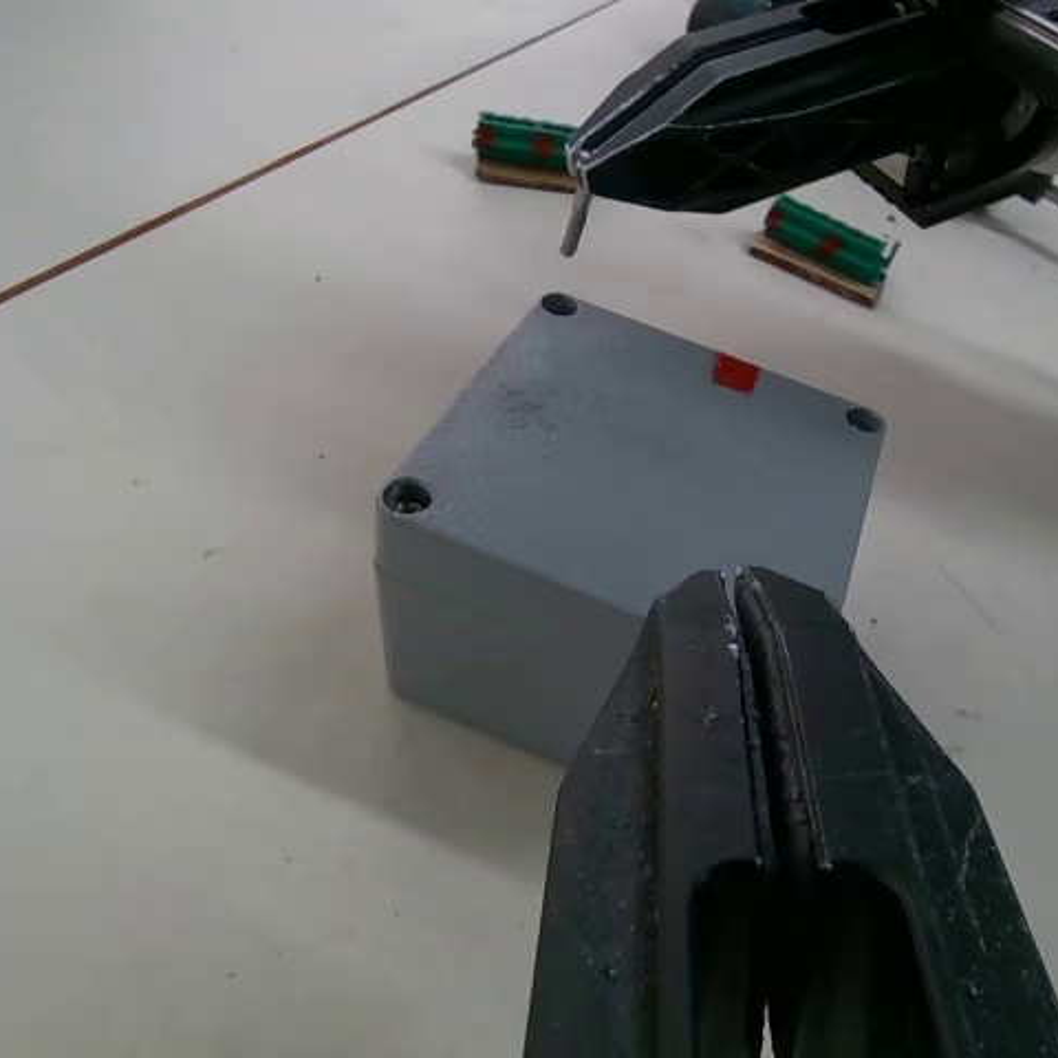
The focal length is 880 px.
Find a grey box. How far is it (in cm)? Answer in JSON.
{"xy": [596, 472], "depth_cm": 15.3}
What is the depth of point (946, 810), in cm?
6.3
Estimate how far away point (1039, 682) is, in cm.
20.9
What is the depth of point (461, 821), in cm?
15.9
